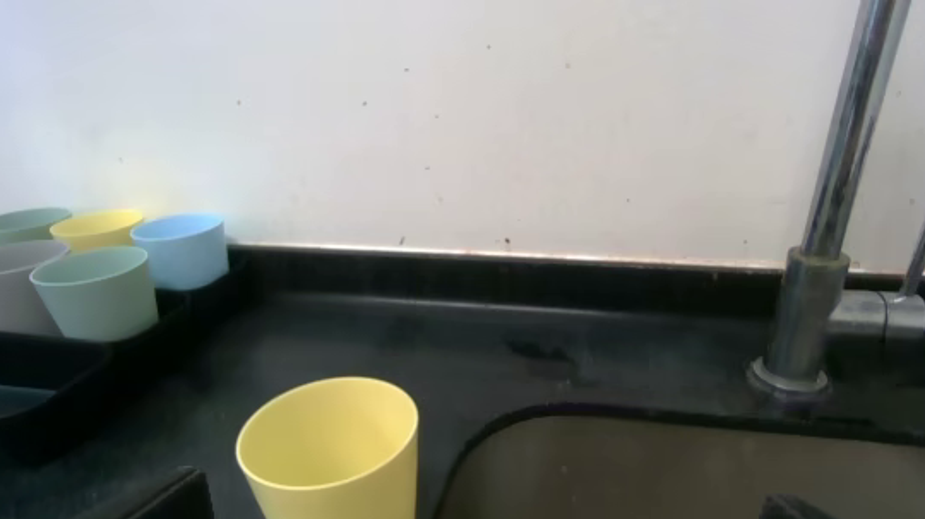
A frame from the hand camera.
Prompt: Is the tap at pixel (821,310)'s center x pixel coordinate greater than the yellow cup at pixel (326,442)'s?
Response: yes

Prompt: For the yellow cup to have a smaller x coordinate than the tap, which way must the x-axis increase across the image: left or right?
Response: right

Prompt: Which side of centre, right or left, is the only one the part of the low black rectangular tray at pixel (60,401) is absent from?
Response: right

